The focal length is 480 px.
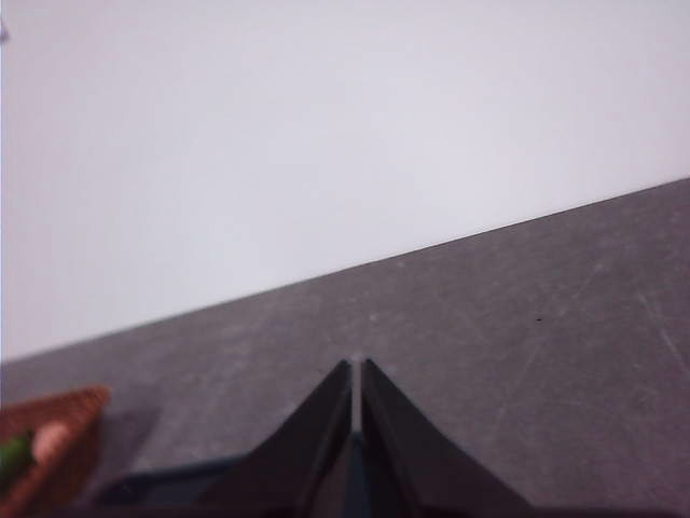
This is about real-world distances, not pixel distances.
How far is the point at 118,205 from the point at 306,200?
305mm

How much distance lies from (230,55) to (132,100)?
0.542 ft

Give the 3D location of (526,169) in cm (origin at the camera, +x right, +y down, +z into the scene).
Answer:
(25.2, -12.8, 71.1)

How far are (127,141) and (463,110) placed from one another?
1.644 feet

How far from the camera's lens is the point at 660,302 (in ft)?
1.462

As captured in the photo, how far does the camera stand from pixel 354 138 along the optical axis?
71.3 cm

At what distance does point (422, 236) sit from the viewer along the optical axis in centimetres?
76.1

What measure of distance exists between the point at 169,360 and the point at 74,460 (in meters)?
0.267

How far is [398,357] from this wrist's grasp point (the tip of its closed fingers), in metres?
0.379

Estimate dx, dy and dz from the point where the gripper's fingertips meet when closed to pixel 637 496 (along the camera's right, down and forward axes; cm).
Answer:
(16.0, 10.6, 15.3)

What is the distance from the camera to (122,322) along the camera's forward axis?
862 millimetres

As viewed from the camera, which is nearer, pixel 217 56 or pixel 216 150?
pixel 217 56

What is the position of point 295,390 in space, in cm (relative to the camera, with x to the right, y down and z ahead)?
(-5.8, 13.4, 49.2)

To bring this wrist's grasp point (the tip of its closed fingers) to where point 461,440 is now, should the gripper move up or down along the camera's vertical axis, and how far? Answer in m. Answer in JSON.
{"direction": "down", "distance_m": 0.105}

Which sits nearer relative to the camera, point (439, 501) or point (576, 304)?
point (439, 501)

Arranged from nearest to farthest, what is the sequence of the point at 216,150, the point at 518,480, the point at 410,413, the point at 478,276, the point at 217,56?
the point at 410,413
the point at 518,480
the point at 478,276
the point at 217,56
the point at 216,150

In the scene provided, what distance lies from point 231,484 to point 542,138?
71.3 cm

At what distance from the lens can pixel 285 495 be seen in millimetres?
67

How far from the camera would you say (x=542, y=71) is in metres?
0.658

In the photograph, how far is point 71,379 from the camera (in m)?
0.709

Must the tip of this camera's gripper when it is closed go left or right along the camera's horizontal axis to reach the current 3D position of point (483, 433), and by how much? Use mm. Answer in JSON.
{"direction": "right", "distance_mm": 95}

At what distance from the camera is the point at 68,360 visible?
792 millimetres

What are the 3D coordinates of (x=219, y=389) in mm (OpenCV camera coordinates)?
(-150, 147, 544)

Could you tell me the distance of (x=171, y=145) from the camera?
0.739 metres

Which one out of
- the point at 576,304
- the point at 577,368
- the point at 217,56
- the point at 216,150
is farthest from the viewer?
the point at 216,150

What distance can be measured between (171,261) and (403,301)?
0.421 meters

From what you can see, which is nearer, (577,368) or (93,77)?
(577,368)
